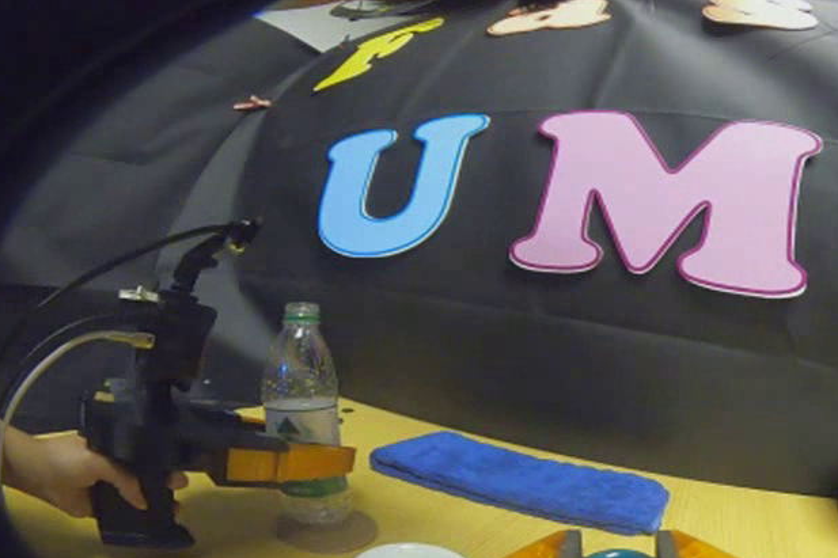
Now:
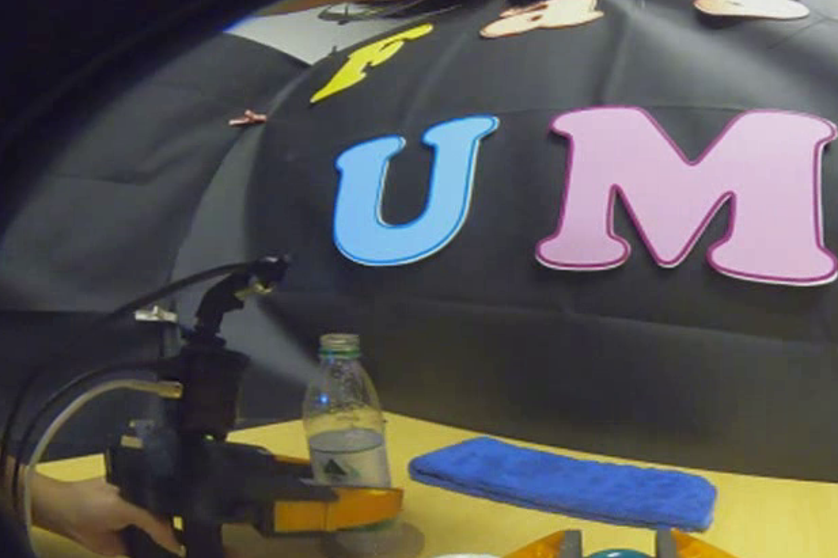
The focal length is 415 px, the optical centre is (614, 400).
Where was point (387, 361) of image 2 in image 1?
[357, 354]
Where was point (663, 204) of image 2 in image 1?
[639, 210]
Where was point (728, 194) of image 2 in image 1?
[704, 204]
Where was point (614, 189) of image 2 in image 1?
[593, 193]
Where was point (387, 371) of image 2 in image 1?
[356, 363]
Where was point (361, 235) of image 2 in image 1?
[345, 226]
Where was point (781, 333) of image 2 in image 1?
[744, 344]
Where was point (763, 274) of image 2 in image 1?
[731, 285]
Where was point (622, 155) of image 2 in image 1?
[605, 160]
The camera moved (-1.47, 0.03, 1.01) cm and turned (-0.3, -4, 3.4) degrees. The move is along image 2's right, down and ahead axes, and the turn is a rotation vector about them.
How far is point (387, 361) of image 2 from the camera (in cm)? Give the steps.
In image 1: (357, 354)
Lens distortion: too large to triangulate
Estimated depth ≈ 64.4 cm
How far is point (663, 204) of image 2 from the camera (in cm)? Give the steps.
In image 1: (639, 210)
Lens distortion: too large to triangulate
Estimated depth ≈ 45.1 cm
